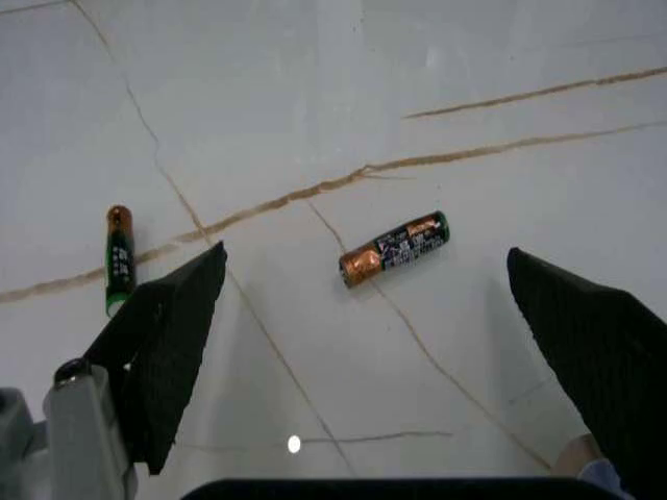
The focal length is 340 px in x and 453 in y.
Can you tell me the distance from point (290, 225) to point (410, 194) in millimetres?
56

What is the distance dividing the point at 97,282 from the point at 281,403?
93 mm

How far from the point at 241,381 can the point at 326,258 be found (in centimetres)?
4.9

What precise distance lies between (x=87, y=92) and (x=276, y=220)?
0.174 metres

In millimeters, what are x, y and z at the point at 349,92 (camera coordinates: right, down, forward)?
(13, -70, 203)

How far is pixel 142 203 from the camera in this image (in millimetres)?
167

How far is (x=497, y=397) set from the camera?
10.6cm

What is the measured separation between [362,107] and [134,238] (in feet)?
0.420

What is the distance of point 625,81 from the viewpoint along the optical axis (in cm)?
18.7

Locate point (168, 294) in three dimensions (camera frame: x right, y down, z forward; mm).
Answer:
(-41, 9, 87)

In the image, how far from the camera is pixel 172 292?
0.087 meters

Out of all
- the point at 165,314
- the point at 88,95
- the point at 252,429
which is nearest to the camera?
the point at 165,314

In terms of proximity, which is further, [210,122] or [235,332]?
[210,122]

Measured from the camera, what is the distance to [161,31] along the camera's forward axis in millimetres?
271

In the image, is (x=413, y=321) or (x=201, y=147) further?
(x=201, y=147)

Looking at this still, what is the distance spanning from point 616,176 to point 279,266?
0.153 meters

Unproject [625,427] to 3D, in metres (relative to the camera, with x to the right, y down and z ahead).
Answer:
(0.066, 0.030, 0.074)

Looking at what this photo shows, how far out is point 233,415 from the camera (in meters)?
0.110

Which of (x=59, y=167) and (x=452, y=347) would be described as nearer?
(x=452, y=347)

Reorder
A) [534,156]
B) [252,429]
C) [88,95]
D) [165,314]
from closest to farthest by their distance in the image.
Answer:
[165,314]
[252,429]
[534,156]
[88,95]

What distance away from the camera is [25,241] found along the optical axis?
0.160m

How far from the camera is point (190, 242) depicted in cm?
15.1

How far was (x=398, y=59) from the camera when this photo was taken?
0.218 m
